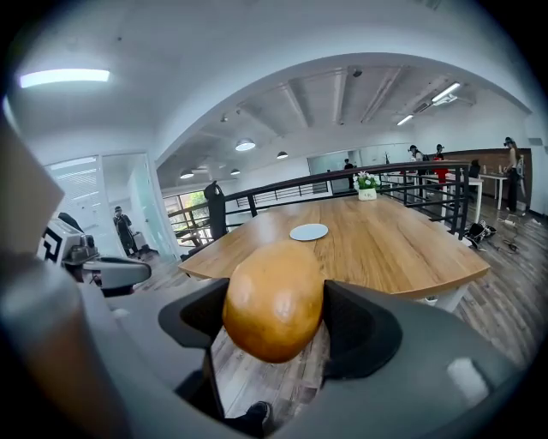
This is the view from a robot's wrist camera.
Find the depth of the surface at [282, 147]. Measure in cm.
544 cm
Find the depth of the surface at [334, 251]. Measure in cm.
35 cm
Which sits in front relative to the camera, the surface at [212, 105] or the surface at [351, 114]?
The surface at [212, 105]
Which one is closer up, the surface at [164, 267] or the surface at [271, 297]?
The surface at [271, 297]
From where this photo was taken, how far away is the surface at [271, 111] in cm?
357 cm
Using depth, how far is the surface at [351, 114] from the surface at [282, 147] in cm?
315 cm
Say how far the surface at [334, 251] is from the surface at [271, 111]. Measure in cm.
485 cm
